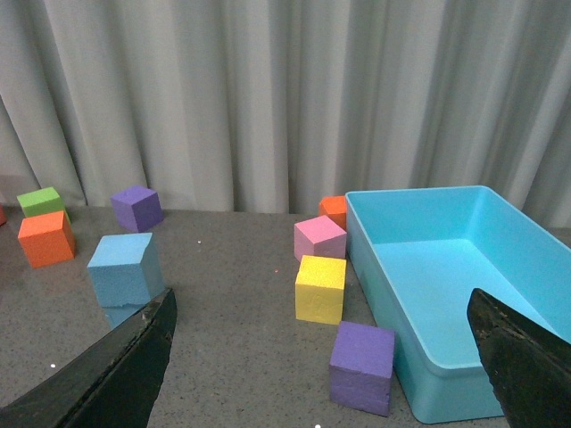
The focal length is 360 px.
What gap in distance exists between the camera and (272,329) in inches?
17.68

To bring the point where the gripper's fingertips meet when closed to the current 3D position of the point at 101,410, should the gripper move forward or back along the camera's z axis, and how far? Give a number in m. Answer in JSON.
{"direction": "back", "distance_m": 0.034}

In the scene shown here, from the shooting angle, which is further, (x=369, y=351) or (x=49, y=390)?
(x=369, y=351)

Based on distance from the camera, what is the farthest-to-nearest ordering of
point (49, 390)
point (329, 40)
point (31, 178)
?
point (31, 178)
point (329, 40)
point (49, 390)

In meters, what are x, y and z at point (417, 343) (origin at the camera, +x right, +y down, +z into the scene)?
(0.116, 0.110, 0.311)

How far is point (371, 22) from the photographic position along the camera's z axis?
0.58m

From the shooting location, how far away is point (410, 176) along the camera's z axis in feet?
2.18

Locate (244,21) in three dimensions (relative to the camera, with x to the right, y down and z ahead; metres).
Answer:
(-0.066, -0.311, 0.558)

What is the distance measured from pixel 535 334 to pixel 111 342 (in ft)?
0.30

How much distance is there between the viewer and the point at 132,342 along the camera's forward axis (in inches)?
2.98

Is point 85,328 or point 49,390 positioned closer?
point 49,390

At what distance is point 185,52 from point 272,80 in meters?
0.15

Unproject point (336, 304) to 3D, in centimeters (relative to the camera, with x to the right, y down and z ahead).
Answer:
(6.2, 10.6, 43.6)

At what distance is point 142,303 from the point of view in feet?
1.35

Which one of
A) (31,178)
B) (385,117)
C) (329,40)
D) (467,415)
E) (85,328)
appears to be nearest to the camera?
(467,415)

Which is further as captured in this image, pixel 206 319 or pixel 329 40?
pixel 329 40

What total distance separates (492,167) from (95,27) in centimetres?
72.0

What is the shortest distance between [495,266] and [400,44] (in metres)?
0.39

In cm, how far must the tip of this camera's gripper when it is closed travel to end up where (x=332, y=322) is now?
37.4

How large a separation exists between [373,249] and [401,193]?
0.18 metres

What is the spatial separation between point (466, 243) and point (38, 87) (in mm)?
786

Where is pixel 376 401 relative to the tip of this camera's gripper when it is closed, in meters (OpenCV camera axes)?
(0.079, 0.155, 0.241)

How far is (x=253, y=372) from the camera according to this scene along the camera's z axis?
0.40 metres

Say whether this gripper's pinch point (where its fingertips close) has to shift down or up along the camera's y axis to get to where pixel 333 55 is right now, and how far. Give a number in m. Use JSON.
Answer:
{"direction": "up", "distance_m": 0.289}

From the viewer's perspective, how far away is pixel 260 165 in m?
0.68

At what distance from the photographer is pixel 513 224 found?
1.673ft

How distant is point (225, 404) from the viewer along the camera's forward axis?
364mm
